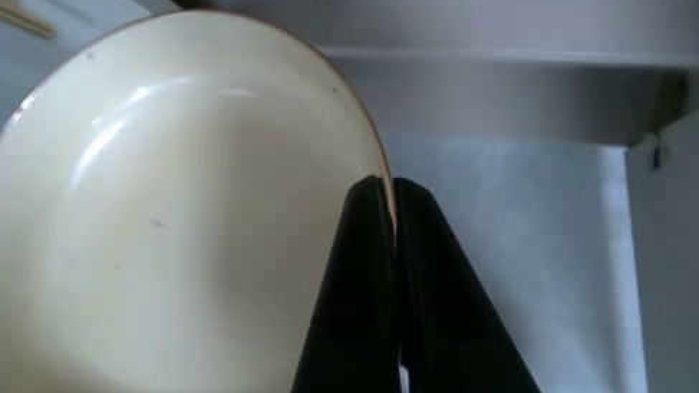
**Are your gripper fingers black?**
Yes, my gripper fingers are black.

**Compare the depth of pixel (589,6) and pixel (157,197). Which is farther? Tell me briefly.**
That's pixel (589,6).

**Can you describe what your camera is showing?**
A round cream-colored dish with a brown rim is at the left, with my black gripper fingers at its edge and smooth grey surfaces to the right.

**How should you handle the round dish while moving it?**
Hold its rim firmly but gently, and move it slowly so it doesn't slip or knock against anything.

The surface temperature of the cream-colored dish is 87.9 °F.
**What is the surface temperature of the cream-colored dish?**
The surface temperature of the cream-colored dish is 87.9 °F.

